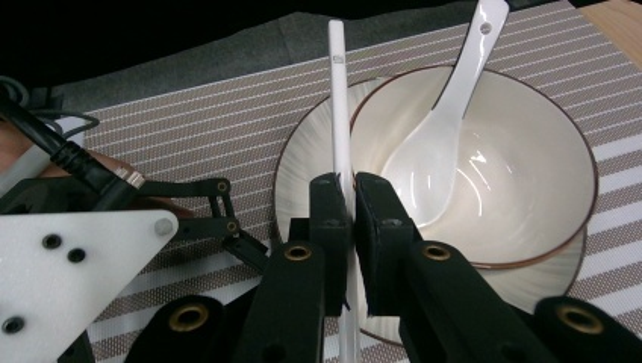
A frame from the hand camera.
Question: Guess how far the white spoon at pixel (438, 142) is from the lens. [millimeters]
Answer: around 191mm

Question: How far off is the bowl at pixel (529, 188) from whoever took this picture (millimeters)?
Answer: around 179mm

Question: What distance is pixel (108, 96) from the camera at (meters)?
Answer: around 1.067m

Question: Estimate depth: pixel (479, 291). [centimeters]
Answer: around 5.8cm

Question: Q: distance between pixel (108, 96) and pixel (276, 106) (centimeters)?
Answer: around 105.3cm

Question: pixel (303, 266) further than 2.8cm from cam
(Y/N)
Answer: Y

